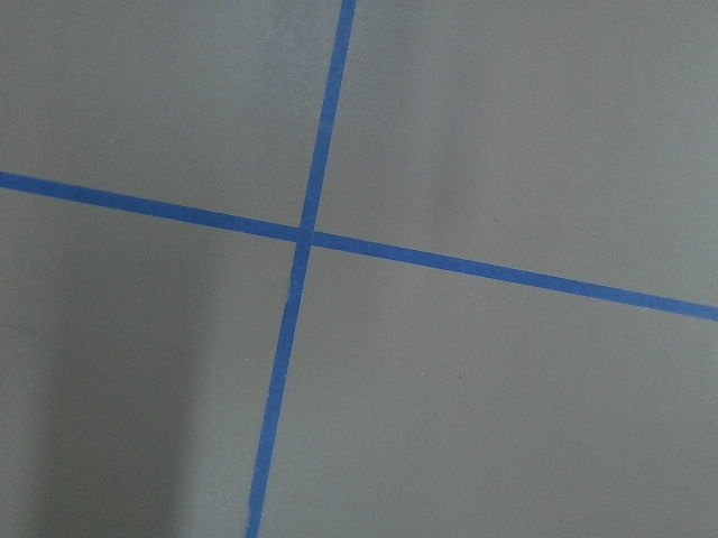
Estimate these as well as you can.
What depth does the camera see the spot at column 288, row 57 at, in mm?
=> Its depth is about 357 millimetres.
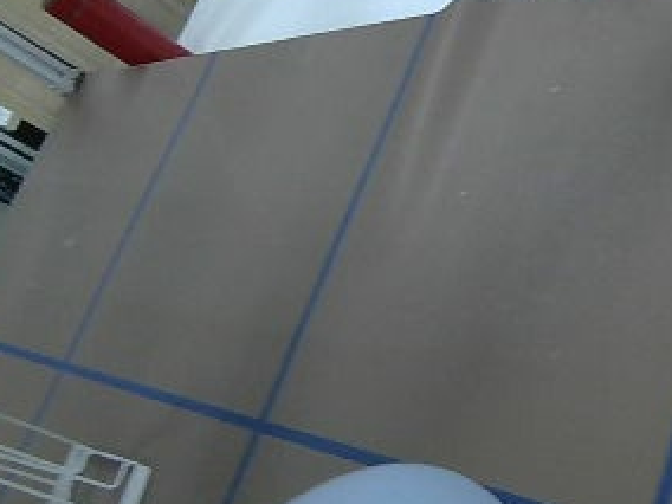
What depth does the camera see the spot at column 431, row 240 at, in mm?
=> Its depth is about 839 millimetres.
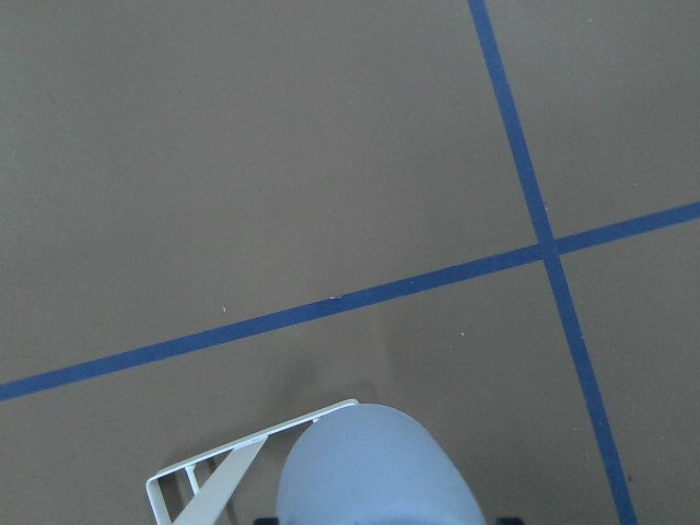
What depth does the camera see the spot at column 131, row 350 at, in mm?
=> Its depth is about 315 millimetres.
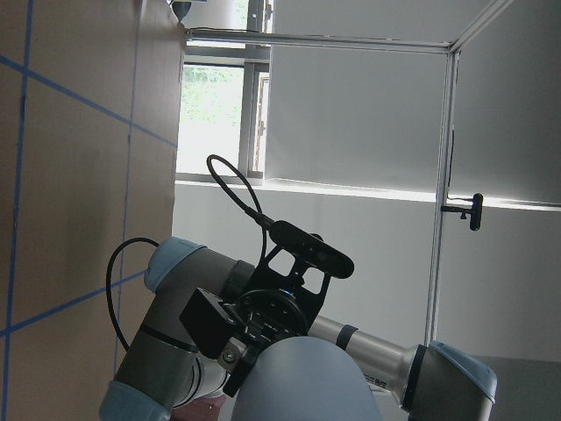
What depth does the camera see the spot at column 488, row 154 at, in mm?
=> Its depth is about 2468 millimetres.
